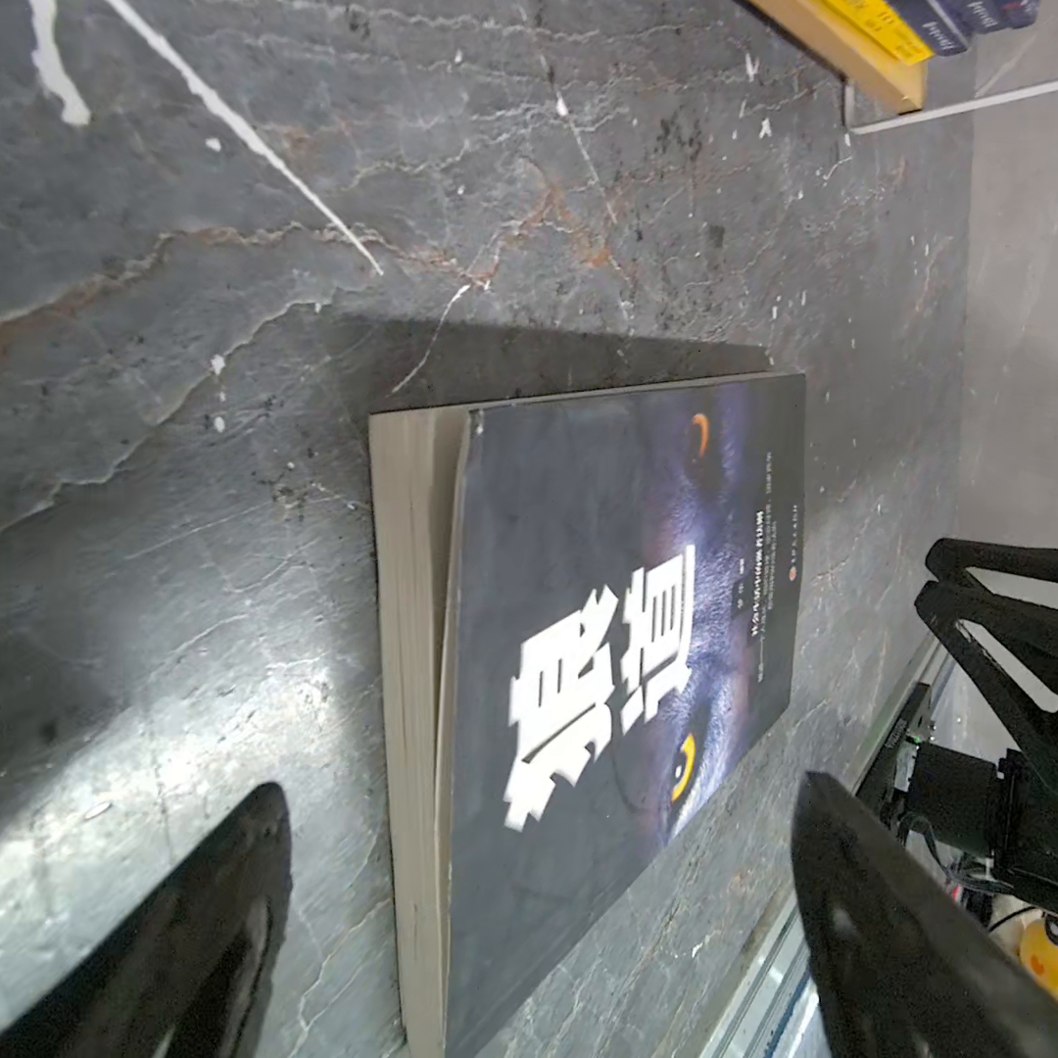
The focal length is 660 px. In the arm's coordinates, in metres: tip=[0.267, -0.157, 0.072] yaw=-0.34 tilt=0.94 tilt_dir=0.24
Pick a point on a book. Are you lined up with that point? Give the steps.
Book: pixel (589, 529)
Spot straight below the gripper: (329, 717)
Offset right in the picture ≈ 0.059 m
Offset up in the picture ≈ 0.032 m
Picture right, in the arm's axes = (cos(yaw), sin(yaw)) = (cos(-0.34), sin(-0.34)) = (0.943, -0.333)
Picture up, in the arm's axes = (-sin(yaw), cos(yaw)) = (0.333, 0.943)
Move = offset right × picture right + offset up × picture up = 0.059 × (0.943, -0.333) + 0.032 × (0.333, 0.943) = (0.066, 0.011) m
Goal = tip + move = (0.267, -0.157) + (0.066, 0.011) = (0.333, -0.146) m
Length of the move = √(0.066² + 0.011²) = 0.067 m
Lined up (within 0.02 m)? 0.067 ≥ 0.02, so no
